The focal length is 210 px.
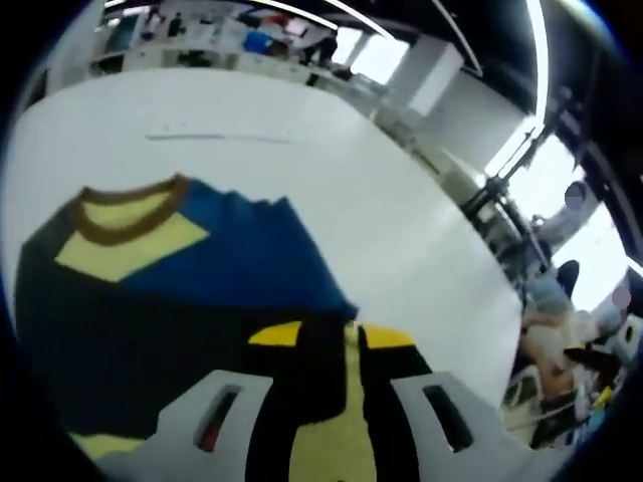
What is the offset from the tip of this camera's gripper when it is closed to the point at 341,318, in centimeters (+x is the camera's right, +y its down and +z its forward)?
(1.2, 1.6, 3.6)

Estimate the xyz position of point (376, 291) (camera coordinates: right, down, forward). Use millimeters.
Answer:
(50, 60, 221)

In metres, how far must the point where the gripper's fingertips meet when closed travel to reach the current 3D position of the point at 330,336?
0.038

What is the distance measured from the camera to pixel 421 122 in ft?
10.212

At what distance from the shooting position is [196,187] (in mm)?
187

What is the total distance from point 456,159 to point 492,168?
2223 millimetres

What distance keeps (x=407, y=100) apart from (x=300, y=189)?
4042 millimetres

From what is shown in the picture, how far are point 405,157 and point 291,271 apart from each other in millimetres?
618

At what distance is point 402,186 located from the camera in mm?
451

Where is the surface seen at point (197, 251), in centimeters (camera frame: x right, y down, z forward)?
(-11.0, 1.3, 15.3)

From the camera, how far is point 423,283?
0.876ft

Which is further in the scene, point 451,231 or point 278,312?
point 451,231

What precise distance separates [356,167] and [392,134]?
314.9cm

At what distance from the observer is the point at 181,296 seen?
0.404ft

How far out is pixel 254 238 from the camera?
0.605 ft

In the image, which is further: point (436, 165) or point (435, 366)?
point (436, 165)

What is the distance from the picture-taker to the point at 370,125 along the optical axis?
742mm

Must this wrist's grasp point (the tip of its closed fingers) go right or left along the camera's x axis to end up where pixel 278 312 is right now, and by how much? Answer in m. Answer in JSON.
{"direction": "left", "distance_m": 0.035}

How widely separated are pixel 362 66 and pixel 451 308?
228.66 inches

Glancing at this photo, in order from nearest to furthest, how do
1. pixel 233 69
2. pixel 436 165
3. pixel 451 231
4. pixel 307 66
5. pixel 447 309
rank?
pixel 447 309 < pixel 451 231 < pixel 233 69 < pixel 307 66 < pixel 436 165

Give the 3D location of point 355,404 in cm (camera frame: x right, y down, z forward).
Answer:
(2.0, 13.4, 12.9)

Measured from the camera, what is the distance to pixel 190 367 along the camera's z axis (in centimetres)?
9.6

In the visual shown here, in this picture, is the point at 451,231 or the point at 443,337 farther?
the point at 451,231

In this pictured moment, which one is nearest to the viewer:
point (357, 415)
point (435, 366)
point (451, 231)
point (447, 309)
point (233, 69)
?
point (357, 415)

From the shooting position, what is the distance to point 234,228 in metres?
0.183

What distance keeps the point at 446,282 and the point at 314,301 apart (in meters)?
0.234

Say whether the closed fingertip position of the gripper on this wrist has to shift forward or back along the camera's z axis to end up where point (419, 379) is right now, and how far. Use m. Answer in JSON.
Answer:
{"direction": "back", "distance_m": 0.065}
